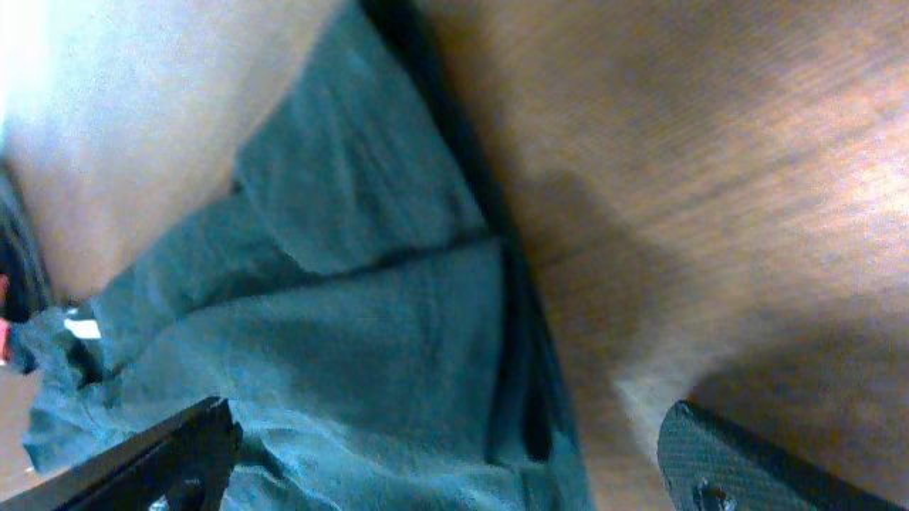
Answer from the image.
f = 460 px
The approach depth from the fingertips to the dark grey-green cloth garment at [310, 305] is about 5.3 cm.
The side offset from the fingertips to the dark grey-green cloth garment works out to 4.4 cm left.
